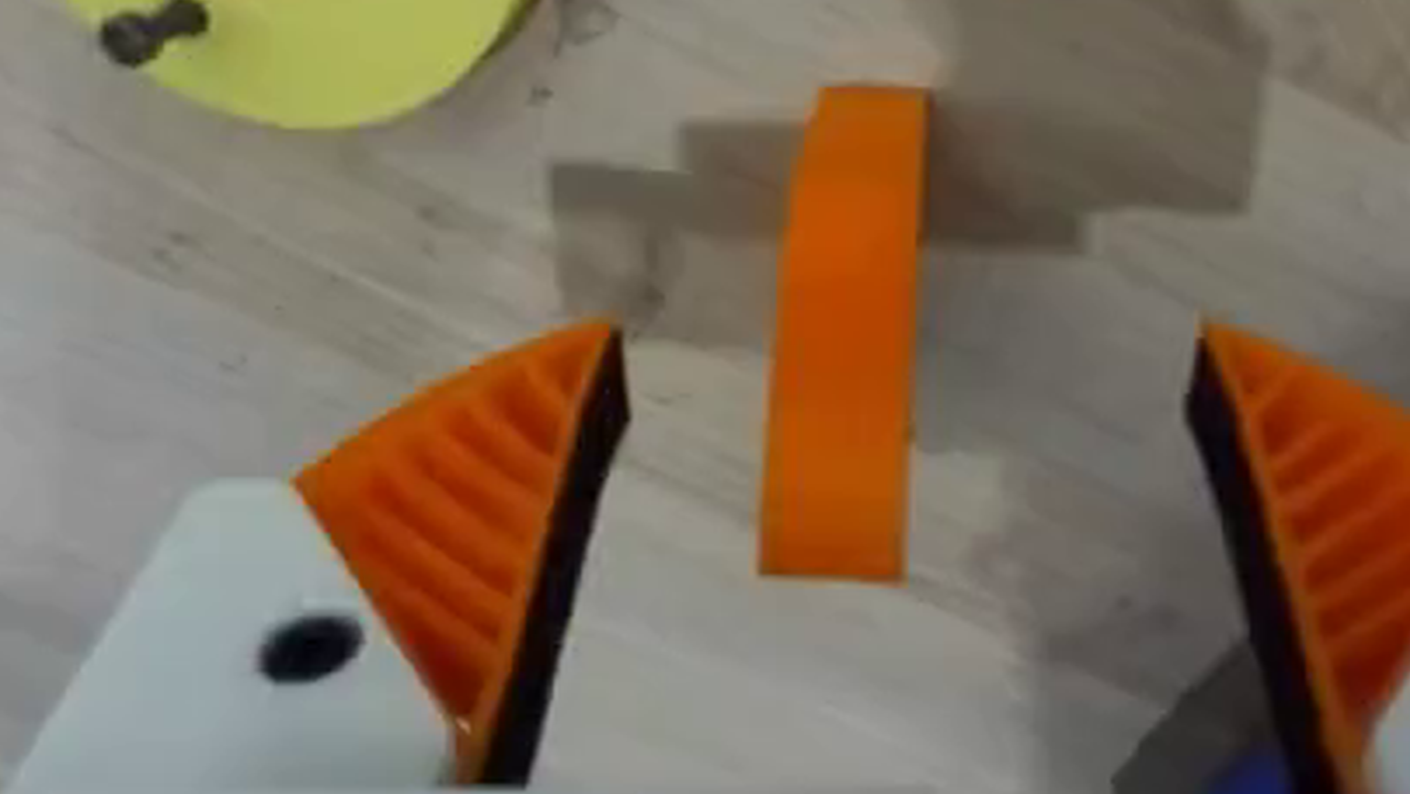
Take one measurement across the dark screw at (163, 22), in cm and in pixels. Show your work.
Physical span ≈ 1.6 cm
Edges: (106, 51), (200, 4)
Apparent span = √((200 - 106)² + (51 - 4)²) = 105 px
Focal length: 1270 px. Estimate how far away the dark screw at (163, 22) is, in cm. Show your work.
Distance = focal length · physical span / apparent span = 1270 · 1.6 / 105 = 19.4 cm
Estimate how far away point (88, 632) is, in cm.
30.6
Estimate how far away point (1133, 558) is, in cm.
28.0
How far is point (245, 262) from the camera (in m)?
0.257
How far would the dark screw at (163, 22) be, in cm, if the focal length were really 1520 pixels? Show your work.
Distance = focal length · physical span / apparent span = 1520 · 1.6 / 105 = 23.2 cm
